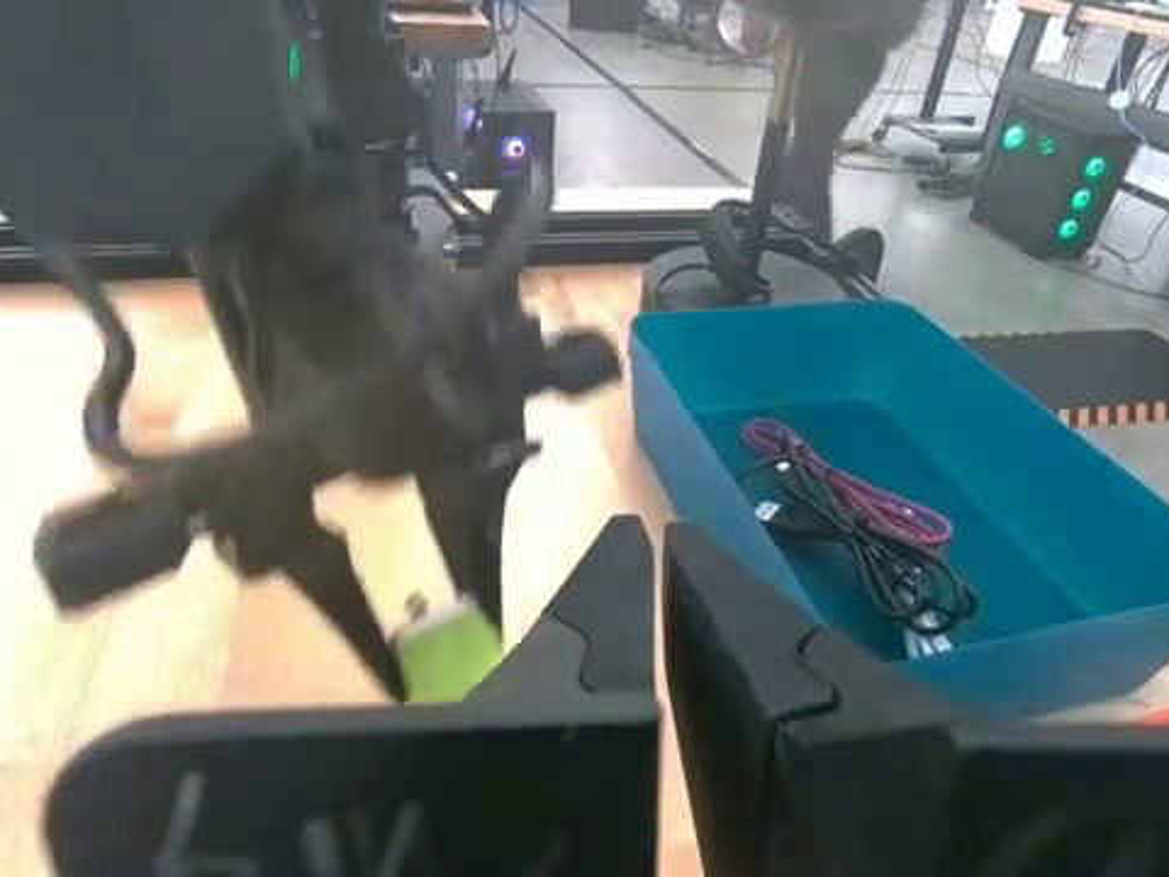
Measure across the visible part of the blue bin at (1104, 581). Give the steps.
Actual span ≈ 29.0 cm
Edges: (658, 314), (1157, 672)
Span in pixels = √((1157 − 658)² + (672 − 314)²) = 614 px
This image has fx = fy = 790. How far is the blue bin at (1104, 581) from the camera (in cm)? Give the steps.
Depth = focal length × actual span ÷ span in pixels = 790 × 29.0 ÷ 614 = 37.3 cm
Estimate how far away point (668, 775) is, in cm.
29.3
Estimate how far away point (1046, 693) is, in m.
0.308
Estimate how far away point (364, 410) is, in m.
0.208
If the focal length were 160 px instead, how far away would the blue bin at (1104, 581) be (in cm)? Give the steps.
Depth = focal length × actual span ÷ span in pixels = 160 × 29.0 ÷ 614 = 7.6 cm
